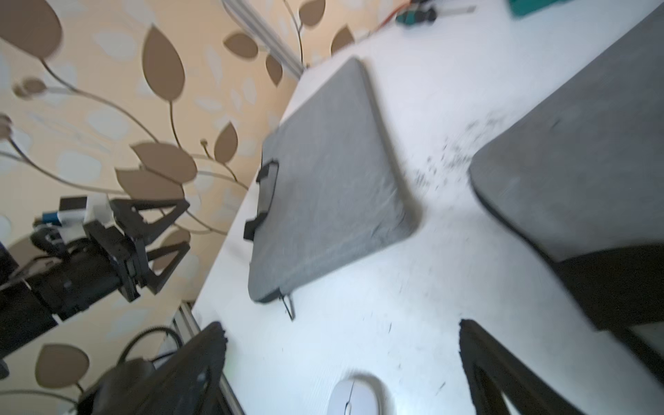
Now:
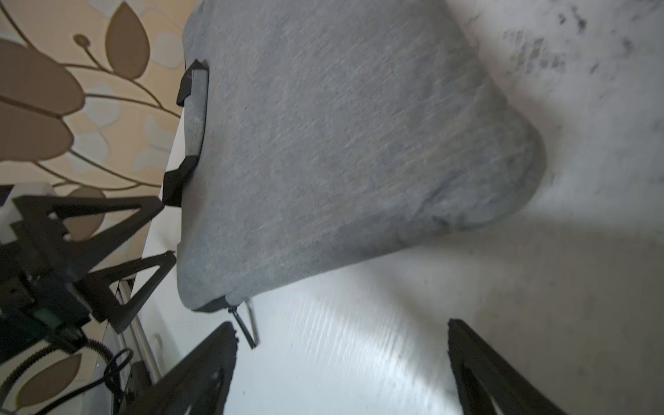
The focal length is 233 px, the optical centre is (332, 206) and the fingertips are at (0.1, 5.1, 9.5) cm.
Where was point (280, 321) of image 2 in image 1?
[310, 304]
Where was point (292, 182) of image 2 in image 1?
[323, 224]
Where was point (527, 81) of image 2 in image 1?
[418, 190]
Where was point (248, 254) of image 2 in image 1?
[297, 260]
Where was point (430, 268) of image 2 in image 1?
[381, 262]
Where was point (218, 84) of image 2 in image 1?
[285, 174]
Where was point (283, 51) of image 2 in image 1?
[324, 165]
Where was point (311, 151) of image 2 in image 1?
[334, 211]
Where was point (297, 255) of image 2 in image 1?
[323, 258]
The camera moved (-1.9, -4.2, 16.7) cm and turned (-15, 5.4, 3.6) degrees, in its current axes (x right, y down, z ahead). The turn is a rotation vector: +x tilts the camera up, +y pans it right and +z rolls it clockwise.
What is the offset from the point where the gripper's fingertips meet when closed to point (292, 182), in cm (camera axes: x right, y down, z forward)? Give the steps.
Match in image 1: (323, 224)
Lens distortion: small, but non-square pixels can throw off triangulation
Depth ≈ 13.9 cm
Right of the camera = (x - centre x) · depth / focal length = (292 - 332) · 13.9 / 233 = -2.4 cm
Down from the camera = (y - centre y) · depth / focal length = (182 - 206) · 13.9 / 233 = -1.4 cm
From the fingertips = (right, down, depth) - fingertips = (-2.4, -1.4, 13.9) - (0.1, 5.1, 9.5) = (-2.5, -6.5, 4.4) cm
Would closing now pinch that exact spot? no
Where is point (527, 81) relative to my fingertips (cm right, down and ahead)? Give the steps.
Match in image 1: (418, 190)
Lens distortion: small
Without the rotation = (418, 190) rotated by (15, -5.4, -3.6) degrees = (395, 123)
Shift in x = 395 - 527 = -132 px
Pixels from centre = 395 - 332 = 63 px
Depth = (focal length · move right - pixels from centre · move ahead) / shift = (233 · (-1.9) - 63 · 16.7) / (-132) = (-442.7 - 1052.1) / (-132) = -1494.8 / (-132) = 11.3 cm
Right of the camera ≈ 9.5 cm
Down from the camera ≈ -5.6 cm
From the fingertips = (right, down, depth) - fingertips = (9.5, -5.6, 11.3) - (0.1, 5.1, 9.5) = (9.4, -10.7, 1.8) cm
Would closing now pinch that exact spot? no
